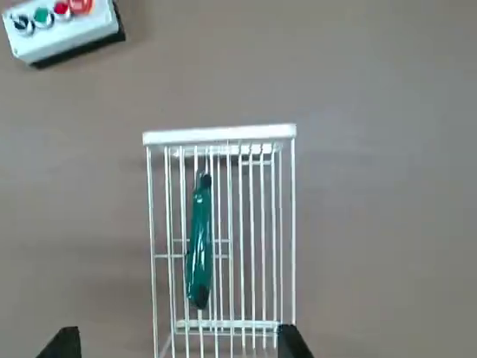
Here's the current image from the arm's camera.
**find the forward offset of the utility knife at 200,242 from the fingertips along the gripper's axis
No need to be exact.**
About 28 cm

**How far are you from the rack at 285,224? Measure from the fingertips. No need to be exact.**
About 43 cm

**Sighting down the gripper, is the utility knife at 200,242 within 3.9 cm of that line? Answer yes or no.**
Yes

